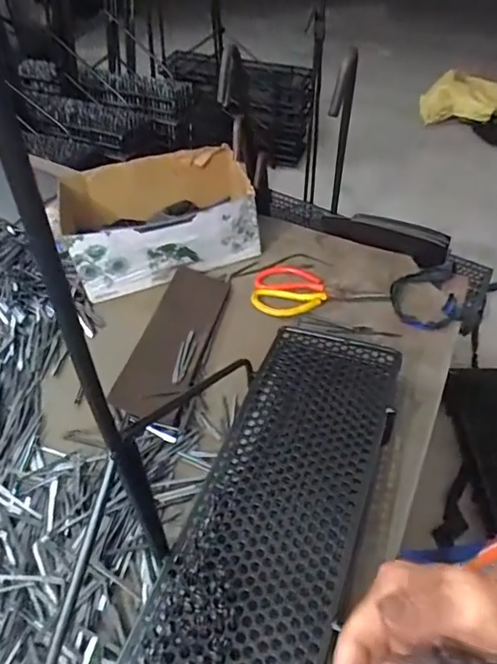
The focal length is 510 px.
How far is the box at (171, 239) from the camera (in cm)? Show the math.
Endpoints: (68, 248), (254, 194)
True size ≈ 31.0 cm
Apparent size = √((254 − 68)² + (248 − 194)²) = 194 px
Depth = focal length × true size / apparent size = 510 × 31.0 / 194 = 81.5 cm
